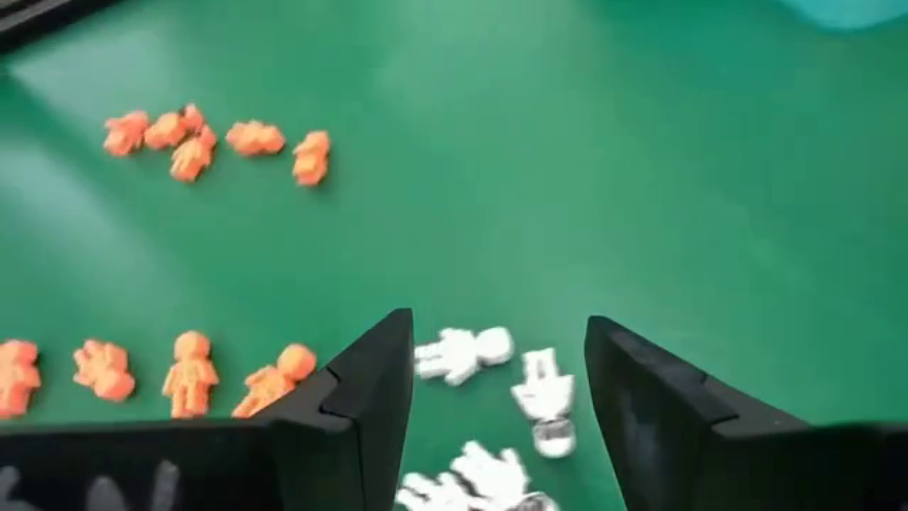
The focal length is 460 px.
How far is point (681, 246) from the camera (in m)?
0.176
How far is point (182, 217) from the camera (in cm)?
25.4
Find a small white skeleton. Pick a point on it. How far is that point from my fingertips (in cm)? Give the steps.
Where the fingertips would meet: at (499, 335), depth ~ 10.9 cm
Small white skeleton: at (544, 395), depth ~ 15.1 cm
Forward = object depth - fingertip depth = 15.1 - 10.9 = 4.2 cm
Right of the fingertips ~ 1.9 cm
Down from the fingertips ~ 2.7 cm
Distance = sqrt(forward**2 + right**2 + down**2) = sqrt(4.2**2 + 1.9**2 + 2.7**2) = 5.3 cm
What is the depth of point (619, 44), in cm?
24.8
